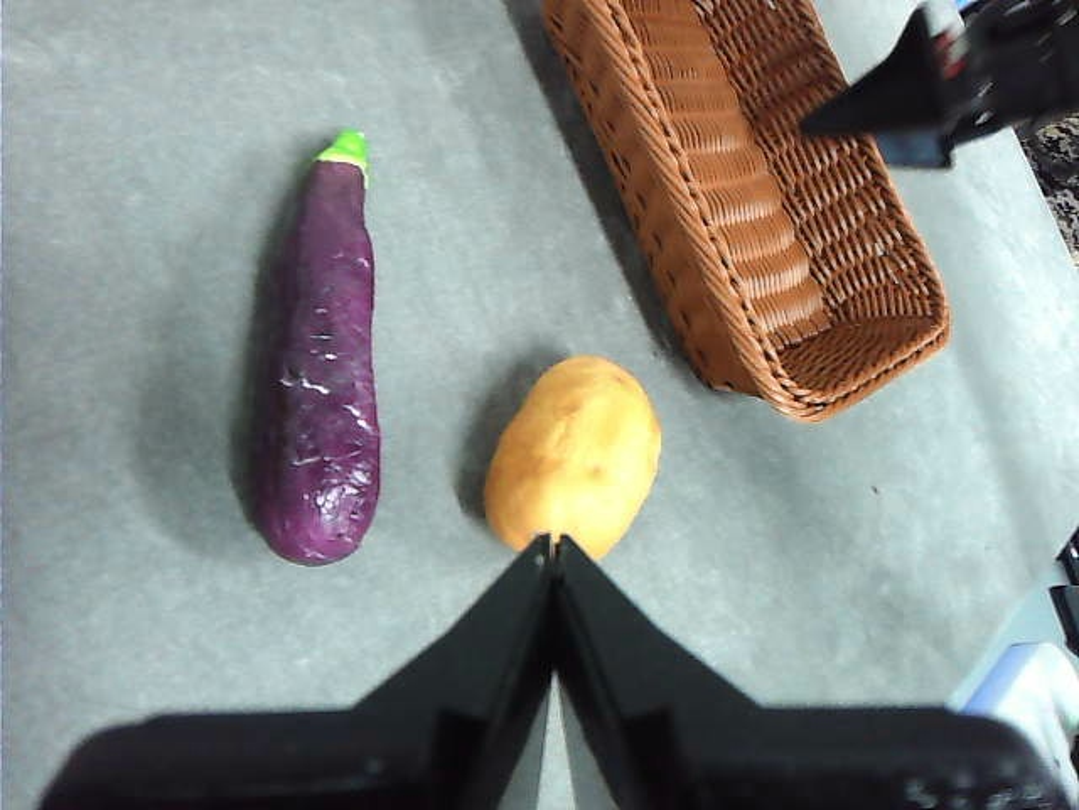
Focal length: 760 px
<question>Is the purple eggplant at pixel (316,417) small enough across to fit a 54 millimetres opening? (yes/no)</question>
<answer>Yes.</answer>
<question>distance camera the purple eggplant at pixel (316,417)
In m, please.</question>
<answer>About 0.230 metres.</answer>
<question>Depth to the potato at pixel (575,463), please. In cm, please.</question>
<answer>About 26.9 centimetres.</answer>
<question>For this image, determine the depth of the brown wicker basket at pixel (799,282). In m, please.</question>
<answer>About 0.461 metres.</answer>
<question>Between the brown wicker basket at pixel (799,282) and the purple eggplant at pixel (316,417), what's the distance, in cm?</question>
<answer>About 32.8 centimetres.</answer>
